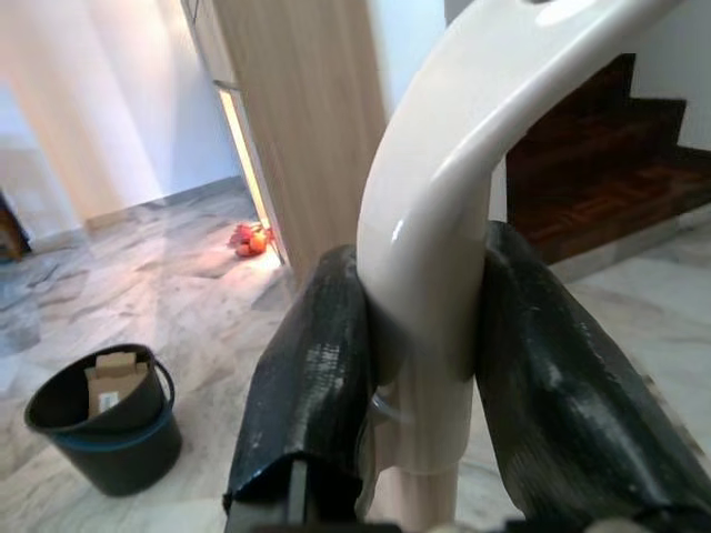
Pixel (x=234, y=23) and pixel (x=109, y=445) differ in depth, and the closer of them is pixel (x=109, y=445).
Pixel (x=220, y=31) lies at a distance from pixel (x=399, y=438) of about 52.3 in.
The depth of pixel (x=132, y=361) exceeds that of pixel (x=399, y=438) by 39.5 in.
